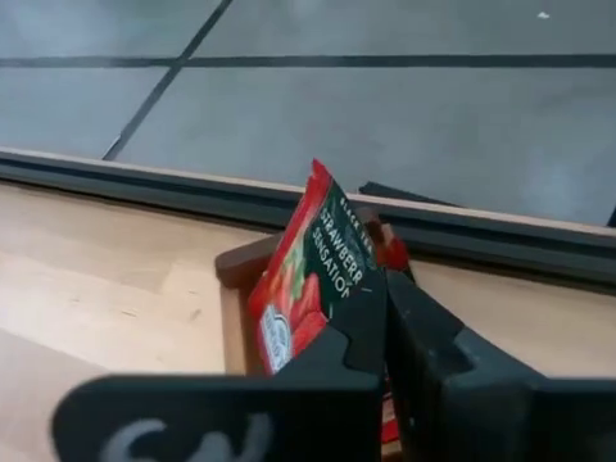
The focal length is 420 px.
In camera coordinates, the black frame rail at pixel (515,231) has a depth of 18.8 cm.
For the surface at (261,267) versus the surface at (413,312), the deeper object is the surface at (261,267).
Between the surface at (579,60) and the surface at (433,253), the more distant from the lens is the surface at (579,60).
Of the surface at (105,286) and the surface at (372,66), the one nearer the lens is the surface at (105,286).
